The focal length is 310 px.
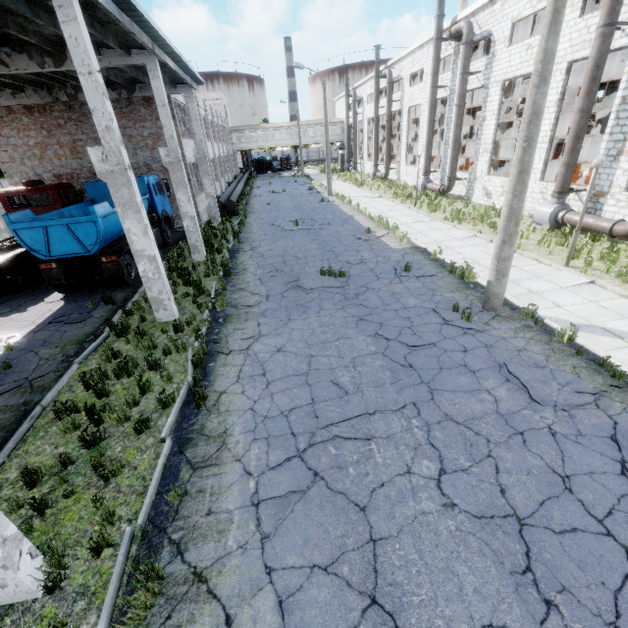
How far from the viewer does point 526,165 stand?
23.1ft

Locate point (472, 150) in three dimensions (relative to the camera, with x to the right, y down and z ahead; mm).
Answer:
(21528, -22195, 42656)

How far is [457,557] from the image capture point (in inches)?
150

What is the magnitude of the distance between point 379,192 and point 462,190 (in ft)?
26.5

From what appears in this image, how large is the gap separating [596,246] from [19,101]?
2878 cm

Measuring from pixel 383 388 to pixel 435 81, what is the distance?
26.3 m

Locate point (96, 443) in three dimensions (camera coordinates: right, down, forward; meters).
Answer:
(-3.96, 2.35, 5.73)

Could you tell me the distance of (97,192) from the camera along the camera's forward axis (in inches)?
604

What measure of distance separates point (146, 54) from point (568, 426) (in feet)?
54.3

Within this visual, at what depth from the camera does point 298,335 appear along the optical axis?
854cm

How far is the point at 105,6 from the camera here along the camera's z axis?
736cm

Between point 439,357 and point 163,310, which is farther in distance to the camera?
point 163,310

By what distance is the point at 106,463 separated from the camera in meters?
5.39

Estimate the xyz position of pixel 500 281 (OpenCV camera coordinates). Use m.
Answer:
(4.97, -0.87, 8.34)

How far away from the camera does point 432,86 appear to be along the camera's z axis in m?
23.5

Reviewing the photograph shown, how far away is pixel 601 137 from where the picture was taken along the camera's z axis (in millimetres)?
30391

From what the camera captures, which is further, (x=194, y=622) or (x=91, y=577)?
(x=91, y=577)

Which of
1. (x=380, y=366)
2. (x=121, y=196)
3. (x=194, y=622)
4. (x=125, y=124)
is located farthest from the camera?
(x=125, y=124)

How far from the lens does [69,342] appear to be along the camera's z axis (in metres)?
9.15

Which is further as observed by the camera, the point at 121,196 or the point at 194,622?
the point at 121,196

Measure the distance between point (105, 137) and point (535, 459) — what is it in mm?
10910

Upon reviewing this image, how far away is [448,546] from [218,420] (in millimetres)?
4172

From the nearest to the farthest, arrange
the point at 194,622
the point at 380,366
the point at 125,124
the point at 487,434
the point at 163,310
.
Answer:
the point at 194,622 < the point at 487,434 < the point at 380,366 < the point at 163,310 < the point at 125,124
